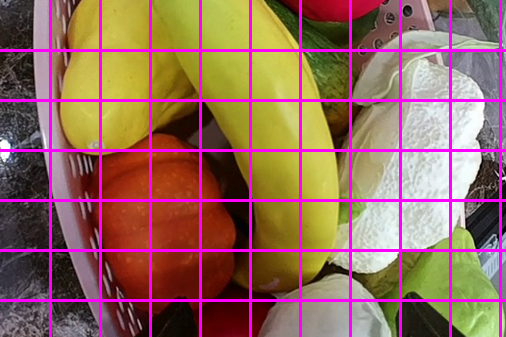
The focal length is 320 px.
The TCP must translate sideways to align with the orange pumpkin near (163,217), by 1.8 inches to the left.
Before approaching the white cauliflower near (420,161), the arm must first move 1.9 inches to the right and 1.3 inches up.
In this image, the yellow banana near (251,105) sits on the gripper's left.
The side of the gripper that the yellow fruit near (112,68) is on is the left.
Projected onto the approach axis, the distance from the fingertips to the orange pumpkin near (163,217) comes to 0.8 inches.
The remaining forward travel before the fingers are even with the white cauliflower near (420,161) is 1.6 inches.
